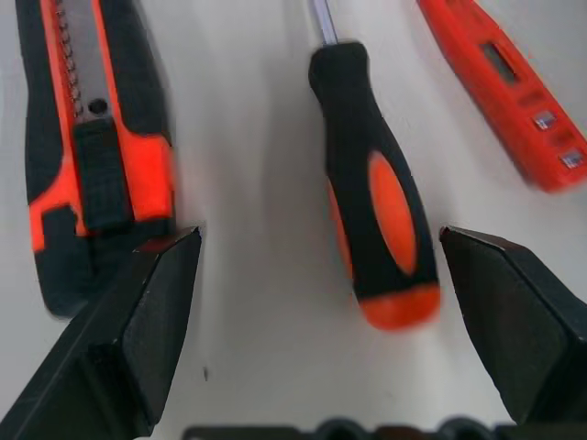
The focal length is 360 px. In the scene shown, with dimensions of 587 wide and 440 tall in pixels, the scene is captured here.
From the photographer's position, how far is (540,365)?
0.206 feet

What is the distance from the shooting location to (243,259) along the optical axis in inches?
4.08

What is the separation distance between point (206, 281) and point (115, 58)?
0.230ft

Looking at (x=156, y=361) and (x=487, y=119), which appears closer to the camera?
(x=156, y=361)

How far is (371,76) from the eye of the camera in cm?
11.9

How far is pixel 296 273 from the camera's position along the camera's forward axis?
10.2 centimetres

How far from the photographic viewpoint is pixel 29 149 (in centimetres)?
9.6

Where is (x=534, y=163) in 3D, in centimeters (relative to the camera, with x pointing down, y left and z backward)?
(-1.8, -7.3, -10.9)

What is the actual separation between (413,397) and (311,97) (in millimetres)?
93

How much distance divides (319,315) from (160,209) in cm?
5.1

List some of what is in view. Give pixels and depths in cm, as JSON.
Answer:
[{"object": "knife", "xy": [93, 148], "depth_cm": 9.6}]

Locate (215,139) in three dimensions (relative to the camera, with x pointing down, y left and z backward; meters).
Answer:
(-0.026, 0.024, -0.112)

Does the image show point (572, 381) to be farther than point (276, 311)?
No

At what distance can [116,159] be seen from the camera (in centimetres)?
9.5

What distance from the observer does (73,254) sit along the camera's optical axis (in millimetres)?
90

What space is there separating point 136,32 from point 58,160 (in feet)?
0.151

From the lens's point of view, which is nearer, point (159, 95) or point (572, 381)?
point (572, 381)

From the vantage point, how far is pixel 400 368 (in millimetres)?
97
